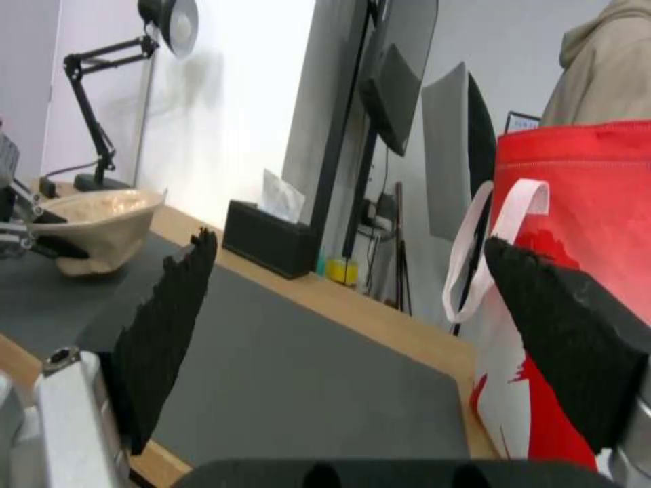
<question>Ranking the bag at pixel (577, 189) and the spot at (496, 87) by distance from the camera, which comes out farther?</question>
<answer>spot at (496, 87)</answer>
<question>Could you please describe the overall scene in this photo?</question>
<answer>The view is tilted and shows a wooden-edged table with a dark grey mat, with a beige bowl, a black tissue box and a red and white bag around it. A black desk lamp stands at the back left, and a screen and a chair can be seen beyond the table. Two dark, rough-surfaced gripper fingers reach in from the sides.</answer>
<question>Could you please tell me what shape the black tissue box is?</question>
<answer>A rectangular box.</answer>
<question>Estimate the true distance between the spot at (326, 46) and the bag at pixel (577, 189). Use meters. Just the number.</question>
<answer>0.879</answer>
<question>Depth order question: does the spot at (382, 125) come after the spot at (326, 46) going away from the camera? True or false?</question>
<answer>True</answer>
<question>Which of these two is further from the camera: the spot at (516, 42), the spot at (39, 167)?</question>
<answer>spot at (516, 42)</answer>
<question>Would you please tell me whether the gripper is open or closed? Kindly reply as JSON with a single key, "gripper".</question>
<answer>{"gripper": "open"}</answer>
